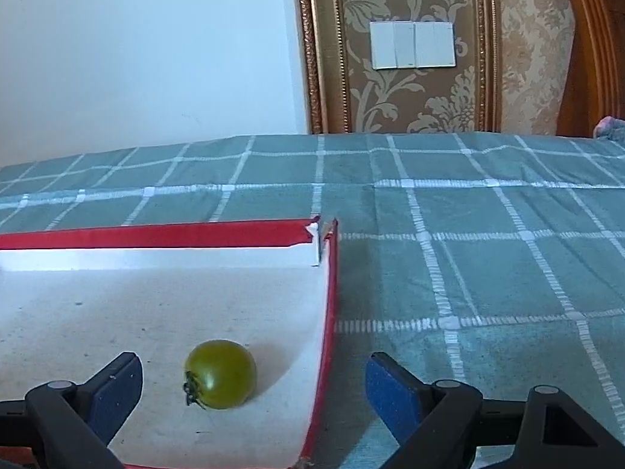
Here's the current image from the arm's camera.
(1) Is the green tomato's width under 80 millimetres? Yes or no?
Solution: yes
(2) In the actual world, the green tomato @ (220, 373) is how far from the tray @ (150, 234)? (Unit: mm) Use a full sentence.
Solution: The estimated distance from the tray to the green tomato is 156 millimetres.
